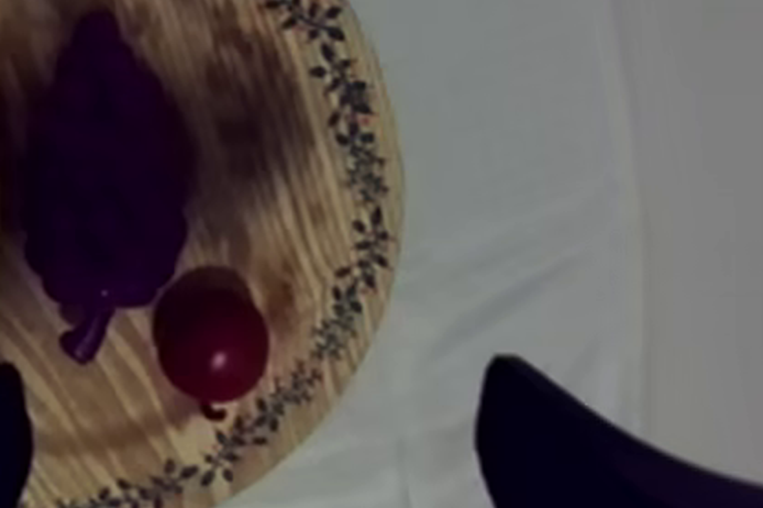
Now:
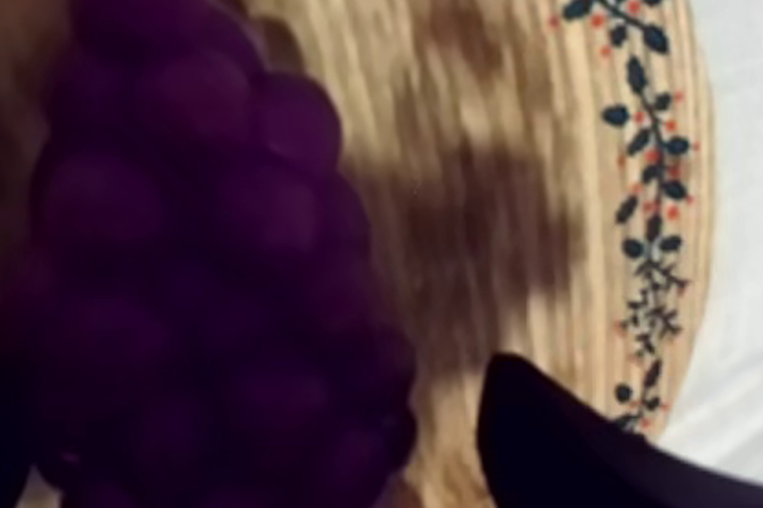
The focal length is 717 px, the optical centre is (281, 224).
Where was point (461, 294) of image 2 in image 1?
[248, 162]
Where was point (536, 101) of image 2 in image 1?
[273, 67]
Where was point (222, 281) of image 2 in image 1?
[133, 120]
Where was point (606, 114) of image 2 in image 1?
[312, 71]
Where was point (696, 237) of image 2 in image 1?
[383, 134]
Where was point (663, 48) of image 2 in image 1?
[341, 37]
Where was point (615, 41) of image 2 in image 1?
[312, 36]
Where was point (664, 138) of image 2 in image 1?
[349, 82]
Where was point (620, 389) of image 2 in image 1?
[356, 224]
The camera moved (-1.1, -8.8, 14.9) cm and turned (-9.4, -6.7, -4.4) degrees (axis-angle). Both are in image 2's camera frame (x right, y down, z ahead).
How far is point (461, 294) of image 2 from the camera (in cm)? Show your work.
Same point in image 1: (248, 162)
Lens distortion: small
Without the rotation = (248, 162) rotated by (9.4, 6.7, 4.4) degrees = (342, 41)
Disparity in y = 41 - 294 = -253 px
Pixels from centre = 41 - 224 = -183 px
Depth = (focal length × move down - pixels from centre × move ahead) / disparity = (717 × (-8.8) - (-183) × 14.9) / (-253) = (-6309.6 - (-2726.7)) / (-253) = -3582.9 / (-253) = 14.2 cm
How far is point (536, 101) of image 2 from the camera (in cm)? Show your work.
Same point in image 1: (273, 67)
Lens distortion: too large to triangulate
Depth ≈ 12.7 cm
